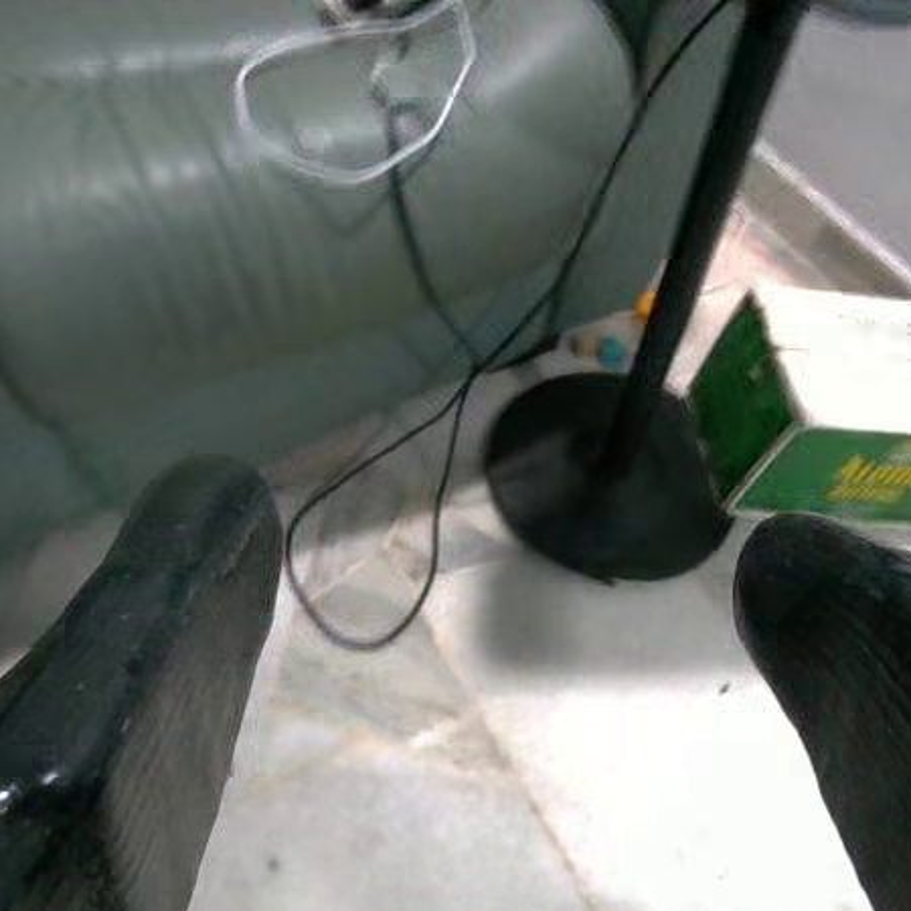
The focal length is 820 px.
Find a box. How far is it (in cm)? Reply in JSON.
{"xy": [847, 405], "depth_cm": 80.0}
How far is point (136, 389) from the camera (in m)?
0.604
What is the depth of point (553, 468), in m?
0.904
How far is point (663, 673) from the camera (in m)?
0.815
